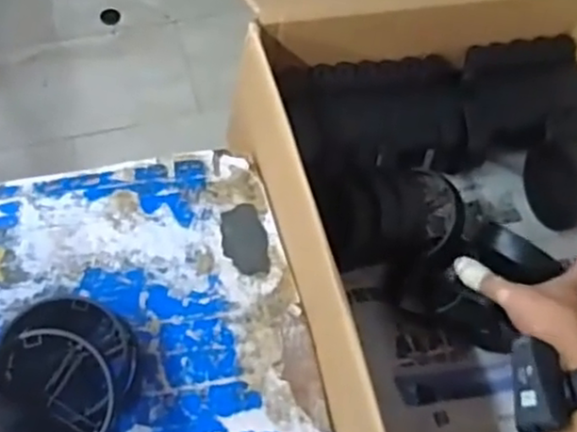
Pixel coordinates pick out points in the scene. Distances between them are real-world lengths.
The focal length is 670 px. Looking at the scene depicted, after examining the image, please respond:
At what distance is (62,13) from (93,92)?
305mm

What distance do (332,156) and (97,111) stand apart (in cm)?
98.7

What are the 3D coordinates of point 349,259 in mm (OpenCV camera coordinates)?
(58, 42, 648)

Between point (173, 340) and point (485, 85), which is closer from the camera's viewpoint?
point (173, 340)

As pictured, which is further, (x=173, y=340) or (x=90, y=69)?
(x=90, y=69)

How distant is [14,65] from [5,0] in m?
0.235

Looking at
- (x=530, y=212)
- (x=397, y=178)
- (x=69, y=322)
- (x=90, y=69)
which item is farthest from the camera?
(x=90, y=69)

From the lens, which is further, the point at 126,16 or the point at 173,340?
the point at 126,16

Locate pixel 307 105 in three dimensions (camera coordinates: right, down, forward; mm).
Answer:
(20, -115, 695)

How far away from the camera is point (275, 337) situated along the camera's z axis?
22.39 inches

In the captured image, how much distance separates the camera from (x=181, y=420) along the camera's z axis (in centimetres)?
53.0

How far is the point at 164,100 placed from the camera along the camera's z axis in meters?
1.614

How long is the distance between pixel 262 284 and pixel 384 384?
6.86 inches

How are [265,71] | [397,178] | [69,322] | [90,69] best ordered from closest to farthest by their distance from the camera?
[69,322] < [265,71] < [397,178] < [90,69]

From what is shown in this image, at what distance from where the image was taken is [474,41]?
74.8 cm

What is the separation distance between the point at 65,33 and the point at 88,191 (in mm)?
1176

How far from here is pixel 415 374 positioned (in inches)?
26.78

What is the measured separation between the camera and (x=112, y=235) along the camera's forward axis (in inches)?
23.59

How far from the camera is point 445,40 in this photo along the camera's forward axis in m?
0.741

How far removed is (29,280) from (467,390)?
1.427ft

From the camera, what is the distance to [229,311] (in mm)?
576

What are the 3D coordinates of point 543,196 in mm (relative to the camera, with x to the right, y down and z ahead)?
(277, -22, 744)

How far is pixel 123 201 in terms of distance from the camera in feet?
2.024
